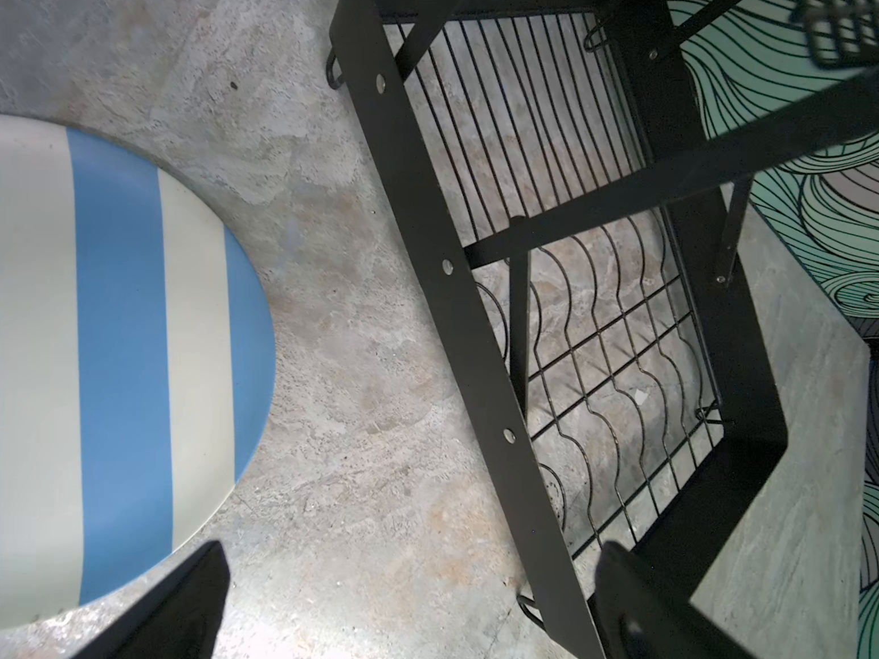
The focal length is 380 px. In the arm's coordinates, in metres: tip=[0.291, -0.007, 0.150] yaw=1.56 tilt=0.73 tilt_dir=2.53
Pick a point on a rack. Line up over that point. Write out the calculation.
Rack: pixel (434, 224)
Going straight down, the gripper lands at: (301, 456)
Offset right in the image ≈ 0.053 m
Offset up in the image ≈ 0.117 m
Image right, in the arm's axes = (cos(yaw), sin(yaw)) = (cos(1.56), sin(1.56)) = (0.011, 1.000)
Image up, in the arm's axes = (-sin(yaw), cos(yaw)) = (-1.000, 0.011)
Move = offset right · image right + offset up · image up = 0.053 · (0.011, 1.000) + 0.117 · (-1.000, 0.011) = (-0.116, 0.054) m
Target = tip + move = (0.291, -0.007) + (-0.116, 0.054) = (0.175, 0.047) m
Length of the move = √((-0.116)² + 0.054²) = 0.128 m
Lined up before the move (within 0.02 m)? 0.128 ≥ 0.02, so no
